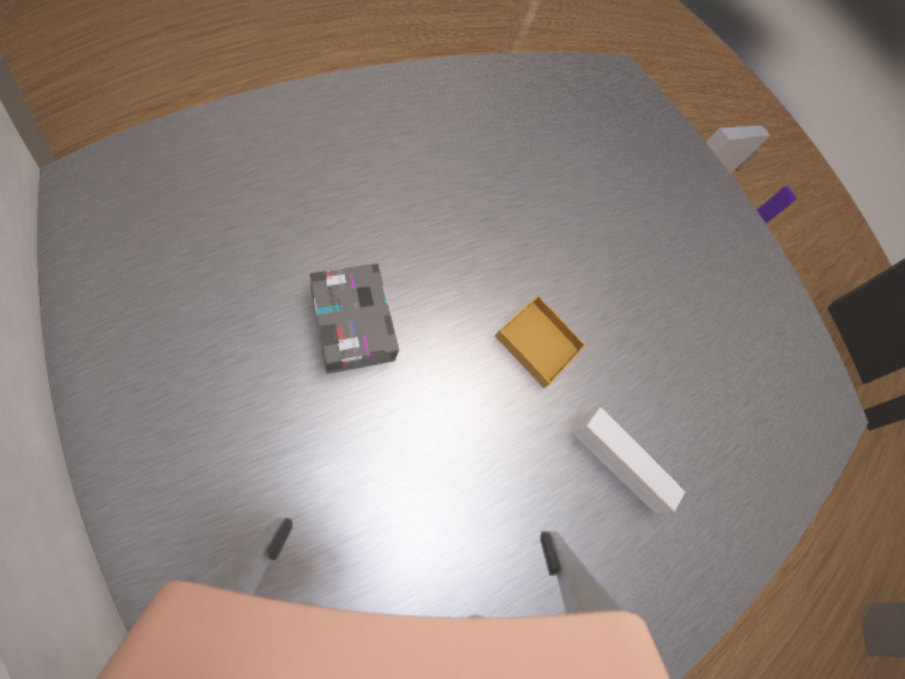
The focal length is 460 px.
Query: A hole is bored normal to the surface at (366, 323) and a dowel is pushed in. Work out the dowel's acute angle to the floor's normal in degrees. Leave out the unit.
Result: 0
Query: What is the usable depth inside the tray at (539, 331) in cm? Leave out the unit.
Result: 1.4
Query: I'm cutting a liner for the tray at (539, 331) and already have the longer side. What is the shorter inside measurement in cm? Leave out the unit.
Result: 6.1
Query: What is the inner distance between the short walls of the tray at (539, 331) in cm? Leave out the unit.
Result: 7.1
